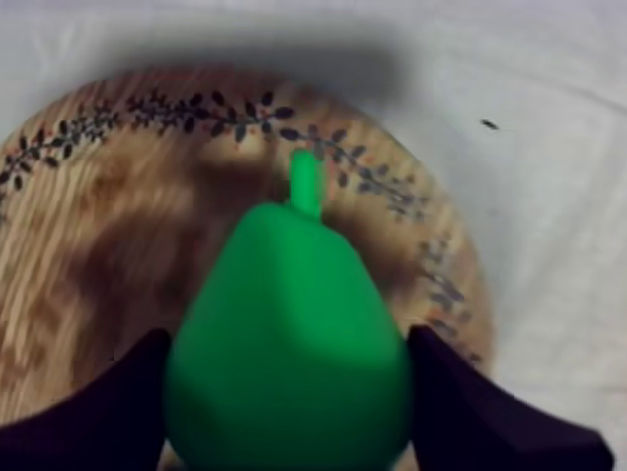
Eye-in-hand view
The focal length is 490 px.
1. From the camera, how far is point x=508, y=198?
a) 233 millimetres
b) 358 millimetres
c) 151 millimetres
a
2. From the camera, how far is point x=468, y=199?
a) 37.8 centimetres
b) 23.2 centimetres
b
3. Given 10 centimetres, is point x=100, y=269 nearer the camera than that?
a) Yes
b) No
b
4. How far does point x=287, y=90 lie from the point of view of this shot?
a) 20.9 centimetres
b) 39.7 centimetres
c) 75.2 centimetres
a
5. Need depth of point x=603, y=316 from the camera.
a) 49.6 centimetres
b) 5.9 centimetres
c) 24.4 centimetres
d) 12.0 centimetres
c
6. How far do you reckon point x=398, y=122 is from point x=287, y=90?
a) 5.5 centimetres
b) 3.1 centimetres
a
